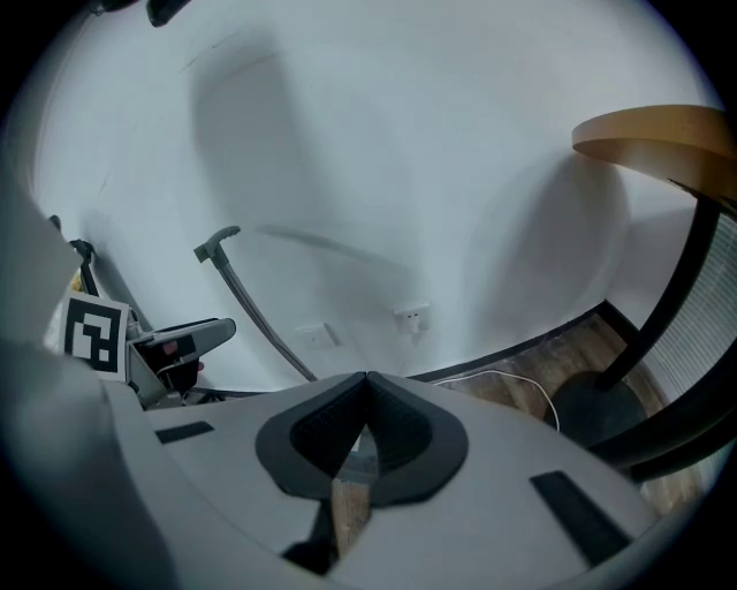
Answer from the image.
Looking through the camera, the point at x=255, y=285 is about 35 cm away.
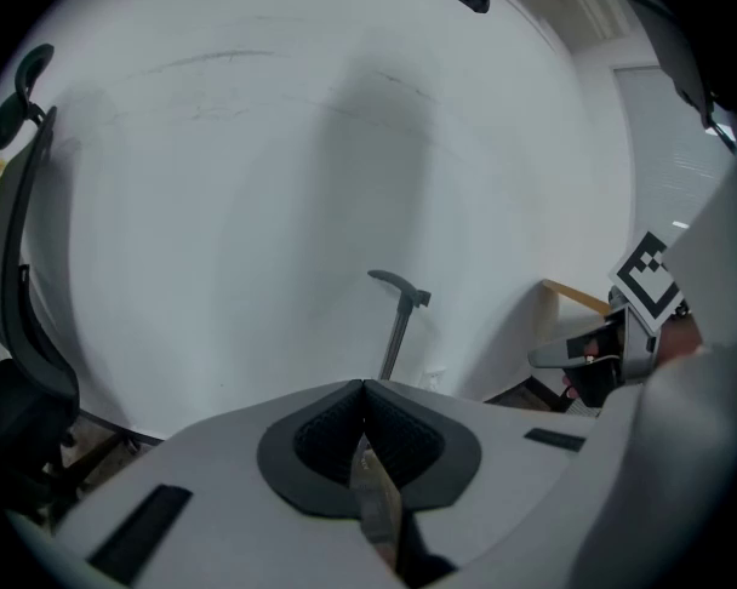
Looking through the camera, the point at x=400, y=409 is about 7 cm away.
